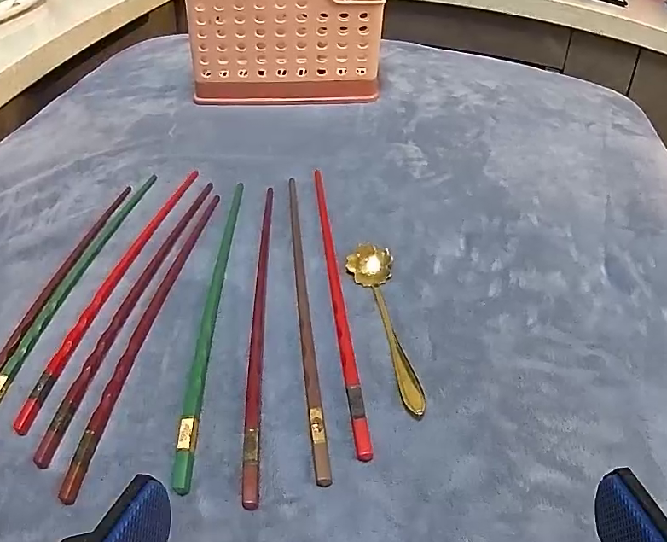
Q1. In this picture, how far from the camera is the spot at pixel (97, 123)? (Unit: centimeters) Answer in a sentence.
A1. The distance from the camera to the spot at pixel (97, 123) is 49.8 cm.

Q2. In this picture, how far from the camera is the spot at pixel (643, 170)? (Unit: centimeters) Answer in a sentence.
A2. The distance from the camera to the spot at pixel (643, 170) is 43.4 cm.

Q3. In this picture, how far from the camera is the spot at pixel (88, 504)? (Unit: centimeters) Answer in a sentence.
A3. The distance from the camera to the spot at pixel (88, 504) is 21.9 cm.

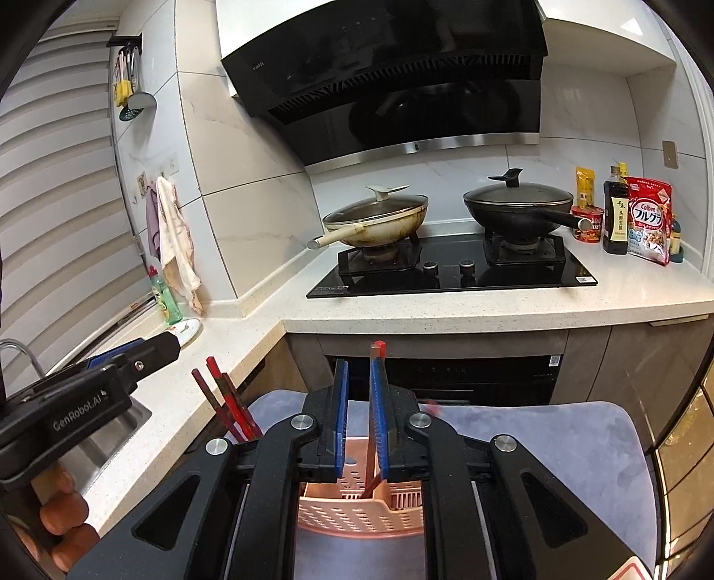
Q4. In this picture, how far from the camera is the spot at pixel (478, 317)? (Unit: centimeters) Answer in a sentence.
A4. The distance from the camera to the spot at pixel (478, 317) is 50.9 cm.

Q5. In this picture, how far from the camera is the spot at pixel (354, 530)? (Unit: centimeters) Answer in a sentence.
A5. The distance from the camera to the spot at pixel (354, 530) is 23.1 cm.

Q6. In this picture, how far from the camera is the spot at pixel (221, 180)? (Unit: centimeters) Answer in a sentence.
A6. The distance from the camera to the spot at pixel (221, 180) is 65.5 cm.

